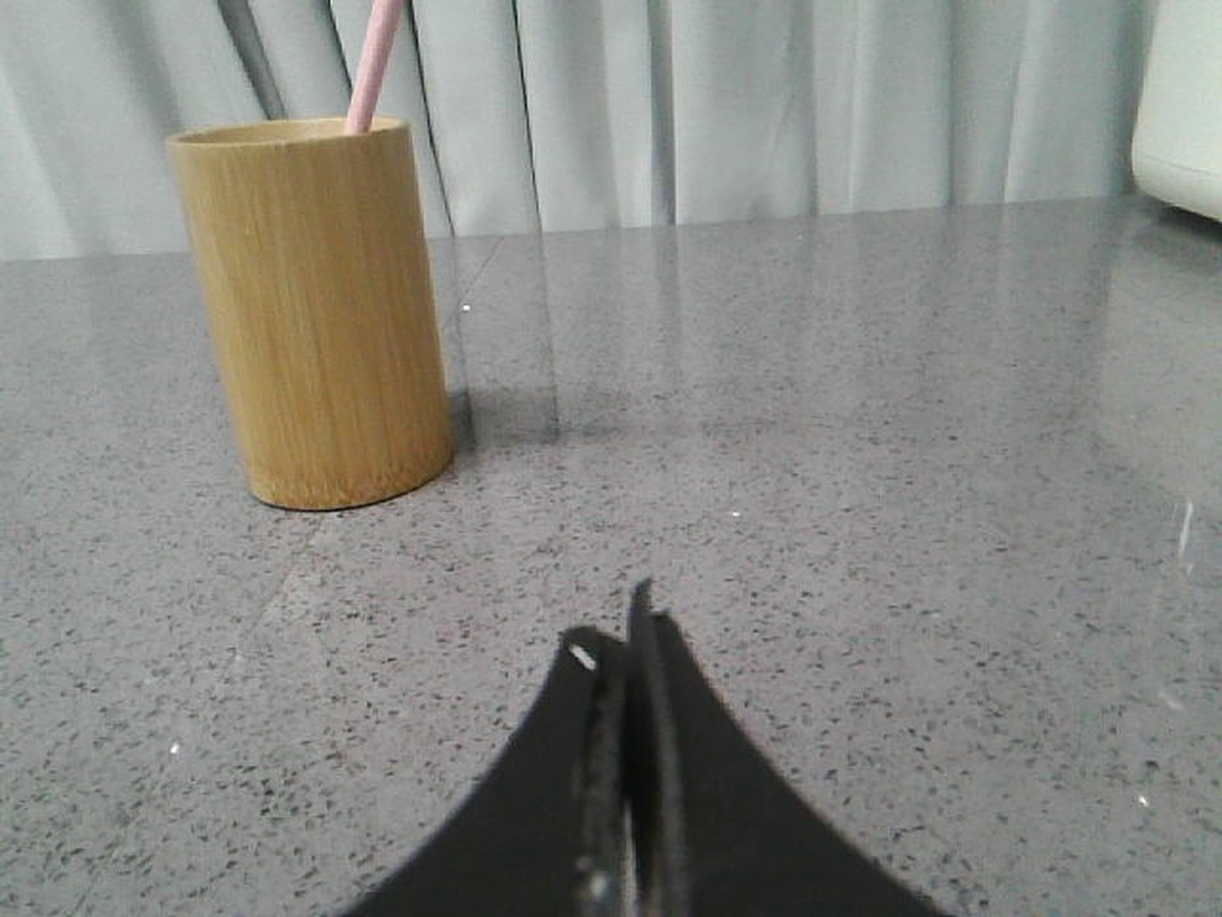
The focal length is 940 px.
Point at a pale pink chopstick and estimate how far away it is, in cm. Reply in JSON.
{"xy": [375, 46], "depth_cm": 29.3}
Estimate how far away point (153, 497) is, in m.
0.369
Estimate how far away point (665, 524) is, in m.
0.322
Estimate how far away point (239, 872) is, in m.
0.202
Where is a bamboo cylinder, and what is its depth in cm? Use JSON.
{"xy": [302, 211], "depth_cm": 30.2}
